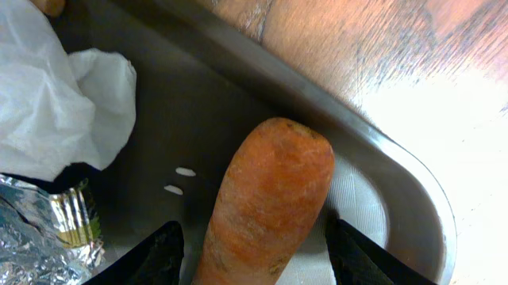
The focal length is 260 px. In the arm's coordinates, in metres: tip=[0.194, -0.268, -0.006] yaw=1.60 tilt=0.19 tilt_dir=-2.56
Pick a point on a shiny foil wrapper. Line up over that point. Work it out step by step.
Shiny foil wrapper: pixel (34, 248)
Going straight down, the gripper lands at: (253, 234)
Error right in the picture: about -0.088 m
Error up in the picture: about -0.012 m
Picture right, in the arm's axes = (cos(yaw), sin(yaw)) = (cos(1.60), sin(1.60)) = (-0.029, 1.000)
Picture up, in the arm's axes = (-sin(yaw), cos(yaw)) = (-1.000, -0.029)
Move = error right * picture right + error up * picture up = -0.088 * (-0.029, 1.000) + (-0.012) * (-1.000, -0.029) = (0.015, -0.088) m
Target = tip + move = (0.194, -0.268) + (0.015, -0.088) = (0.209, -0.356) m
Length of the move = sqrt(0.015^2 + (-0.088)^2) = 0.089 m
Lined up already (within 0.02 m)? 0.089 >= 0.02, so no
